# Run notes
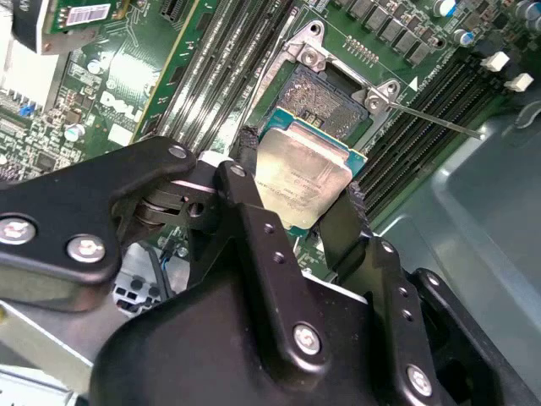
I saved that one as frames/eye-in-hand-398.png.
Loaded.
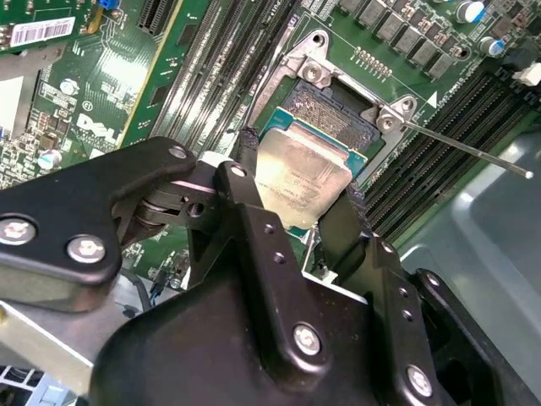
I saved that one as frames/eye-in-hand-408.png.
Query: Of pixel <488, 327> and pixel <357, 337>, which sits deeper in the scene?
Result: Pixel <488, 327>.
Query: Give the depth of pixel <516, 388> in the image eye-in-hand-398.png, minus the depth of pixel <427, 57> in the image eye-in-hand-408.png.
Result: -6.8 centimeters.
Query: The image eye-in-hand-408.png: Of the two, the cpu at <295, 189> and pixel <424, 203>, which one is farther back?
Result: Pixel <424, 203>.
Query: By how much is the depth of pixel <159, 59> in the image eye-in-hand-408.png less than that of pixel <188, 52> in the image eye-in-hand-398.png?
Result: 4.2 centimeters.
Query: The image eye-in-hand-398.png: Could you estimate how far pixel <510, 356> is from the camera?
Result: Approx. 13.6 centimeters.
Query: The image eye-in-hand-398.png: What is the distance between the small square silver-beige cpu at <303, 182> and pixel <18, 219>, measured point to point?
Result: Approx. 10.7 centimeters.
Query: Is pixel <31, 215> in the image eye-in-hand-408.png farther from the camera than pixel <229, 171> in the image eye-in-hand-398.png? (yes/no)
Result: No.
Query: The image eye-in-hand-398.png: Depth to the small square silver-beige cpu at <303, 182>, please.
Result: Approx. 14.7 centimeters.
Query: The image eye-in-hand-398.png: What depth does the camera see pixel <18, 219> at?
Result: Approx. 5.9 centimeters.
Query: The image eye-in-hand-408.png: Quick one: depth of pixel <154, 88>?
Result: Approx. 14.3 centimeters.
